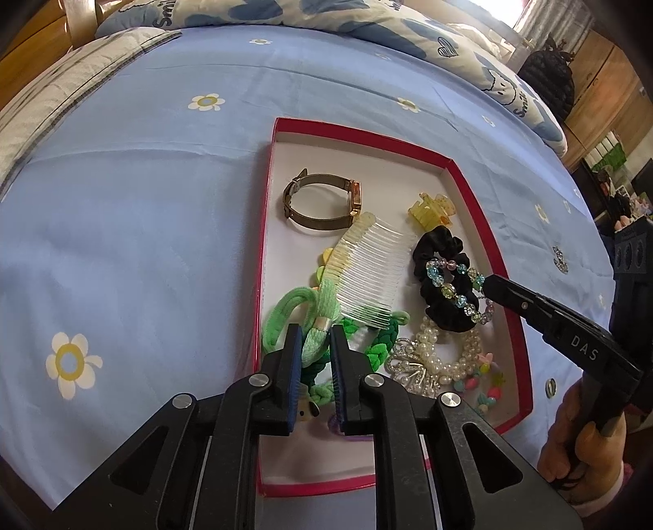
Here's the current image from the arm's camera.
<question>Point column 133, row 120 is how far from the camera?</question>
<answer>204 mm.</answer>
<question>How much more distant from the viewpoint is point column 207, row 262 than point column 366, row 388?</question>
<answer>83 mm.</answer>
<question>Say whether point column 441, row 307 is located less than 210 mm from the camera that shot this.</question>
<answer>Yes.</answer>
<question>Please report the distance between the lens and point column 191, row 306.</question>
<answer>141 mm.</answer>
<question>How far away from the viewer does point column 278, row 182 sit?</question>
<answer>200 mm.</answer>
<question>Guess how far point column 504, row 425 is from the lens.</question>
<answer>138 mm.</answer>
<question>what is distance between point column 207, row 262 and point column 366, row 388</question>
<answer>128 mm.</answer>
